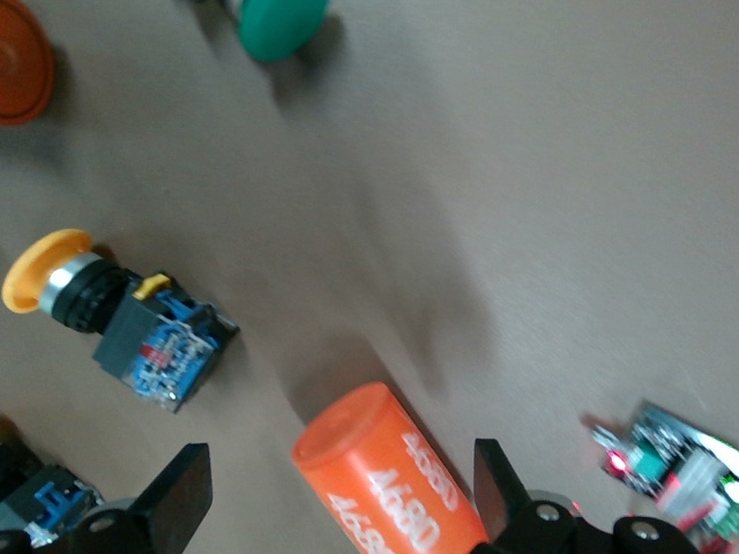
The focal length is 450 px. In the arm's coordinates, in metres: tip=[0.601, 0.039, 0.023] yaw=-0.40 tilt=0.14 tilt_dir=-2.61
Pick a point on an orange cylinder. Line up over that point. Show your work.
Orange cylinder: pixel (398, 472)
Spot straight below the gripper: (345, 451)
Offset right in the image: about 0.020 m
Offset up in the image: about -0.006 m
Image right, in the arm's axes = (cos(yaw), sin(yaw)) = (cos(-0.40), sin(-0.40)) = (0.921, -0.389)
Image up, in the arm's axes = (-sin(yaw), cos(yaw)) = (0.389, 0.921)
Move = offset right * image right + offset up * image up = 0.020 * (0.921, -0.389) + (-0.006) * (0.389, 0.921) = (0.016, -0.013) m
New position = tip + move = (0.601, 0.039) + (0.016, -0.013) = (0.617, 0.026) m
Distance to move = sqrt(0.016^2 + (-0.013)^2) = 0.021 m
Lined up before moving (within 0.02 m)? 0.021 >= 0.02, so no
